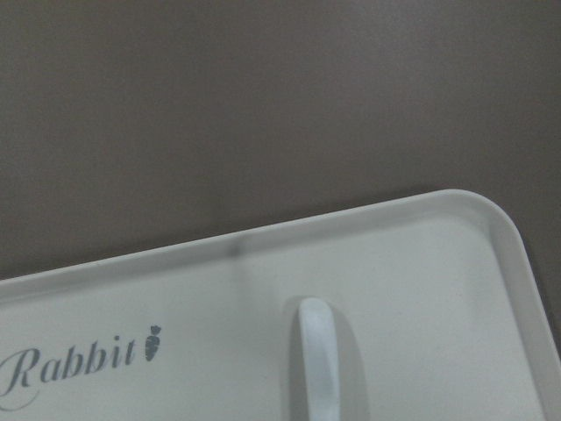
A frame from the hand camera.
Relative to the camera, the spot at pixel (321, 155) sits at a depth of 9.0 inches.
Going straight from the spot at pixel (136, 362) to the spot at pixel (512, 153) covers 9.2 inches.
Seen from the camera, the spot at pixel (512, 153) lies at a depth of 9.1 inches.
Taking depth into account, the spot at pixel (87, 77) and the spot at pixel (263, 173) are 4.6 inches apart.
The distance from the spot at pixel (321, 155) to the spot at pixel (180, 162) is 3.1 inches.
